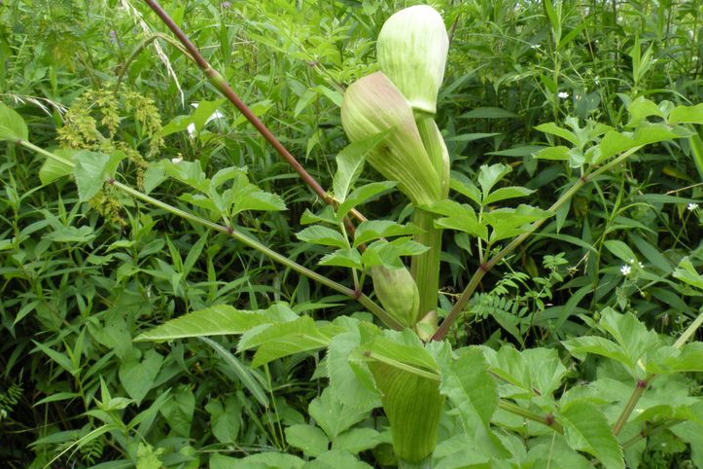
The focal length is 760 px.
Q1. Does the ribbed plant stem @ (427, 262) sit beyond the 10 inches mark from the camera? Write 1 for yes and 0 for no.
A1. 1

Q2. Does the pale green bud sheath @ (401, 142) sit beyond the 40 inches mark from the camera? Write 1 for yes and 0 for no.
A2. 0

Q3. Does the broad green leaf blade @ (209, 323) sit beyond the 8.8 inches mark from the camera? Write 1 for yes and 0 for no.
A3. 1

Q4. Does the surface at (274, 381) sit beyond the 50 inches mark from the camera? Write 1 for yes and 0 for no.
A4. 0

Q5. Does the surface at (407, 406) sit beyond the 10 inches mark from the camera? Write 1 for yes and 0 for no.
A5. 1

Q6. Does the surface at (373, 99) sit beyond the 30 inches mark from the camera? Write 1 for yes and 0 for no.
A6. 0

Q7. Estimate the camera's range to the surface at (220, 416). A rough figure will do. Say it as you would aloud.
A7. Twenty-eight inches

